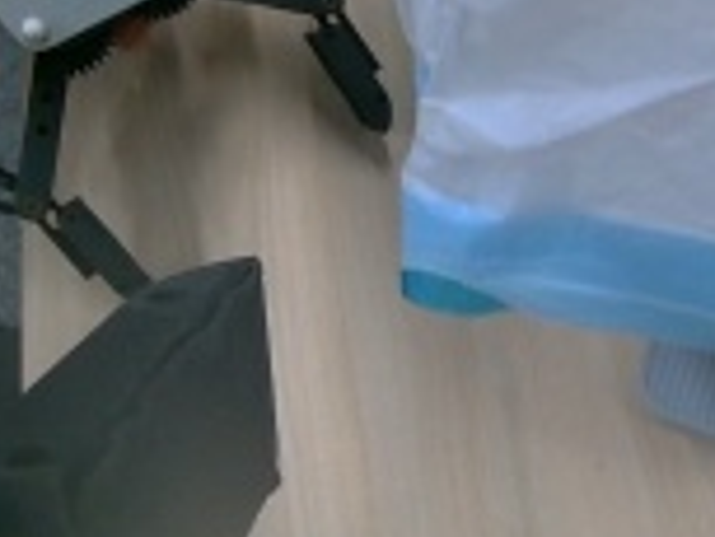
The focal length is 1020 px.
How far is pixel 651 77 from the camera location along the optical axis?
13.3 cm

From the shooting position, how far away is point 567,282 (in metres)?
0.165

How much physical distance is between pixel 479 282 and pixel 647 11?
0.059 m

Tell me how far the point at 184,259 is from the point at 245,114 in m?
0.059

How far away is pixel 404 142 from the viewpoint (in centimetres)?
36.4

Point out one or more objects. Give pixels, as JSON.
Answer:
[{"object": "blue band", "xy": [689, 291]}]

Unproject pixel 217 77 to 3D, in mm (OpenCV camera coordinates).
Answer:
(-50, -71, 394)

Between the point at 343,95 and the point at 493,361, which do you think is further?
the point at 343,95

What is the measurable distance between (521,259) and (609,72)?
40mm

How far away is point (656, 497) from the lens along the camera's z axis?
29.5 cm

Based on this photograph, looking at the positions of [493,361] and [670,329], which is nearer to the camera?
[670,329]

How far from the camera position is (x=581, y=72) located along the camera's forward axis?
0.139m

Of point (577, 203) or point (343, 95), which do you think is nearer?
point (577, 203)

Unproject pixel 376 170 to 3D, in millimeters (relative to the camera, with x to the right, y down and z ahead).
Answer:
(8, -35, 362)

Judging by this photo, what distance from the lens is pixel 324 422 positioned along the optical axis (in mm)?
330

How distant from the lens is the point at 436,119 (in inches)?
6.13

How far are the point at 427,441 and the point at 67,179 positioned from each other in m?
0.166

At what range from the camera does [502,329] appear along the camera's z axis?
327 millimetres
